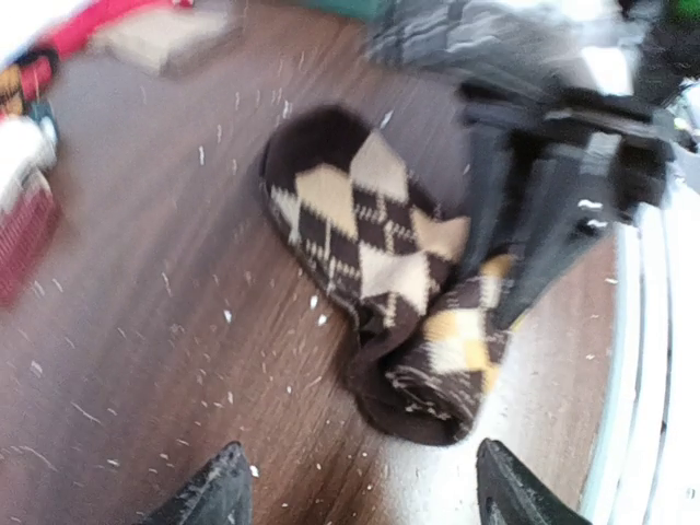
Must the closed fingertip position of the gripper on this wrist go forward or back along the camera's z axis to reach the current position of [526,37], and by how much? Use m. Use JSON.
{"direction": "back", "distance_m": 0.019}

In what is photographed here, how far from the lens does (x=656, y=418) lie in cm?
15.9

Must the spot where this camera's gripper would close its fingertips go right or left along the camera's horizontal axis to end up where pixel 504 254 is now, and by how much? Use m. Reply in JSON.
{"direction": "right", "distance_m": 0.060}

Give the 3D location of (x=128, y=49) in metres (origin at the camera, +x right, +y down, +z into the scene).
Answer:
(-0.220, -0.212, 0.258)

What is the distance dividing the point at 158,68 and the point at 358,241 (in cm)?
24.2

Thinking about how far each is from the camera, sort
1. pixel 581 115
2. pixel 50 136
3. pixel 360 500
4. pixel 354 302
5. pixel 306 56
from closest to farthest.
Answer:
pixel 581 115, pixel 360 500, pixel 354 302, pixel 50 136, pixel 306 56

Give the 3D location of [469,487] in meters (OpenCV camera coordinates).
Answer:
(0.049, 0.096, 0.142)

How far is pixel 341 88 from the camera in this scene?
0.25 metres

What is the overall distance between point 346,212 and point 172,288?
9.7 cm

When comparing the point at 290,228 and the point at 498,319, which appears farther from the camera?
the point at 290,228

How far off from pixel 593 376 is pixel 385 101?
226 millimetres

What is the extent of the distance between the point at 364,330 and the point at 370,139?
4.12 inches

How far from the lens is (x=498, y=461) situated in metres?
0.08

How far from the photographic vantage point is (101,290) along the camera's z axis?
16.4 cm

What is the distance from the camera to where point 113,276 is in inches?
6.62

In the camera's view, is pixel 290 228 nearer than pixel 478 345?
No

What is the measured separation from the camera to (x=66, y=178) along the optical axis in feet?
0.63

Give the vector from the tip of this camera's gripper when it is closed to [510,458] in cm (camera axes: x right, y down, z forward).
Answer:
(3.6, -0.6, -1.5)

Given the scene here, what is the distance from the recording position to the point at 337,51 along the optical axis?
27.3 centimetres

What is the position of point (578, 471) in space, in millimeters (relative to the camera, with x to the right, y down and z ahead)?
(111, 101, 146)

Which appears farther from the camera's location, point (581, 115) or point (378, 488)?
point (378, 488)

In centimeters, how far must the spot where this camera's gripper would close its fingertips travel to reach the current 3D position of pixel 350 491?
6.0

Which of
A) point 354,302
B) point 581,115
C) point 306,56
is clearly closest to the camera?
point 581,115

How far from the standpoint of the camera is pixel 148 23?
0.886ft

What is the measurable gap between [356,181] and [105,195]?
0.16 m

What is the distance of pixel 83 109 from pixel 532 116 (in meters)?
0.32

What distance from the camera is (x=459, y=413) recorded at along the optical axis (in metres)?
0.13
